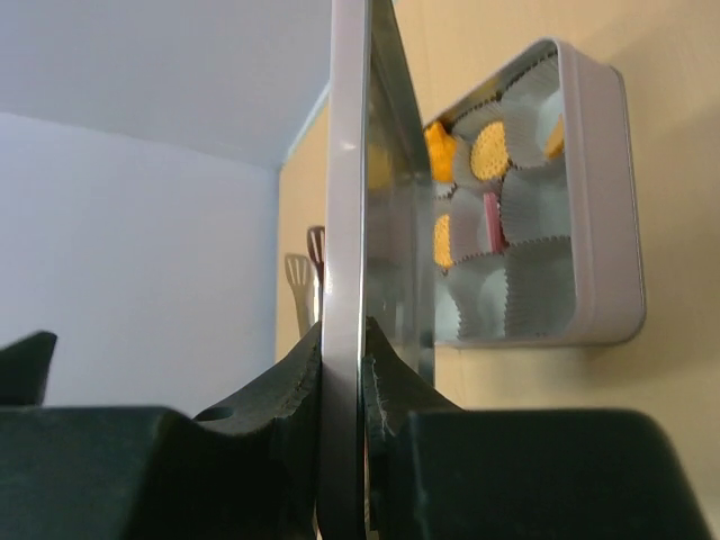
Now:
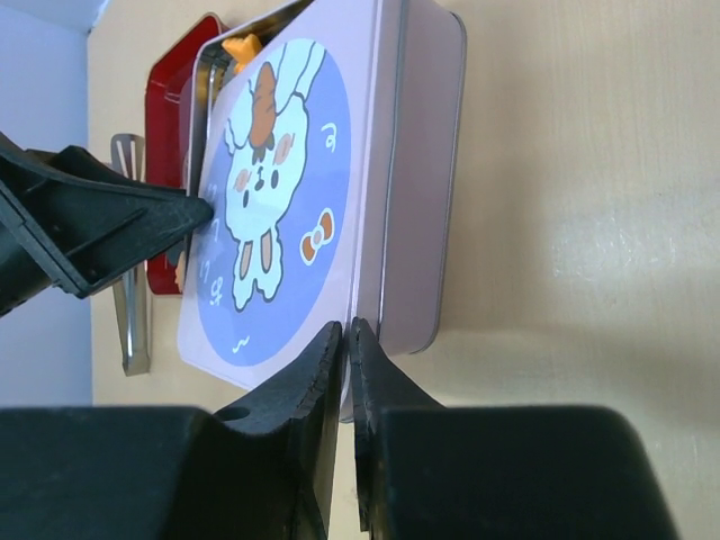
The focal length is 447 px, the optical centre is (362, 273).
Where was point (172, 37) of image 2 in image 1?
hidden
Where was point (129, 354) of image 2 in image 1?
hidden
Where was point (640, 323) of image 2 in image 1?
out of view
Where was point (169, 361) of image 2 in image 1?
hidden
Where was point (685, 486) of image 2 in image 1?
out of view
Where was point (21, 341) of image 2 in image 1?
hidden
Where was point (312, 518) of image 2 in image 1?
on the gripper
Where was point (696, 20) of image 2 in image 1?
out of view
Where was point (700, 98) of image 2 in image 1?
out of view
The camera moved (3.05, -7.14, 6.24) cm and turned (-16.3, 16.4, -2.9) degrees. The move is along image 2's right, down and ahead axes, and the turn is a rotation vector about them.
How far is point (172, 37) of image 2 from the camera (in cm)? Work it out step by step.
Match in image 1: hidden, so can't triangulate
Depth: about 46.8 cm
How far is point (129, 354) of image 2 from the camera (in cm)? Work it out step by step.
Match in image 1: hidden, so can't triangulate
Depth: about 49.6 cm
